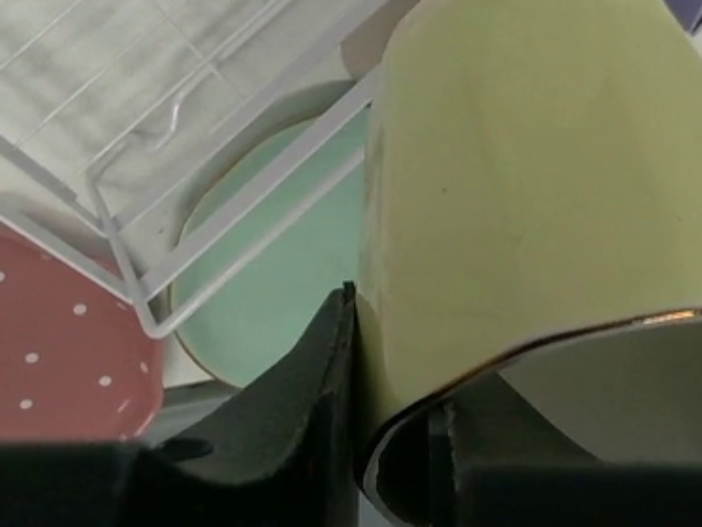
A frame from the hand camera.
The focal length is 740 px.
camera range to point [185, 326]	427 mm.
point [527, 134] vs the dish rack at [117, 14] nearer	Point [527, 134].
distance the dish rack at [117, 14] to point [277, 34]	78 mm.
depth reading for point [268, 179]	306 mm.
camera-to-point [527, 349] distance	92 mm.
